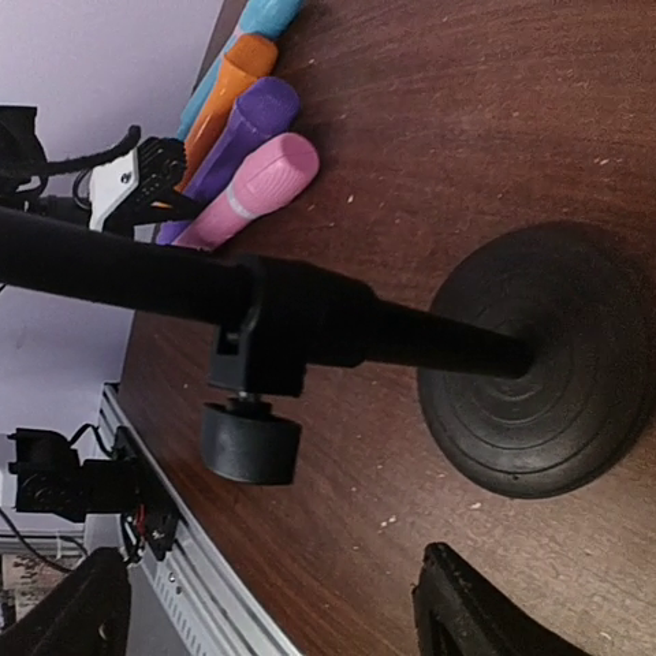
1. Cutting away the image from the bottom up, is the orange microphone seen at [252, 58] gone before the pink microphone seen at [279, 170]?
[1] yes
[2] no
2
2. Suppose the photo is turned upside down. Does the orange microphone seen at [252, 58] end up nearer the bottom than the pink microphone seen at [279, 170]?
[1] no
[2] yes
2
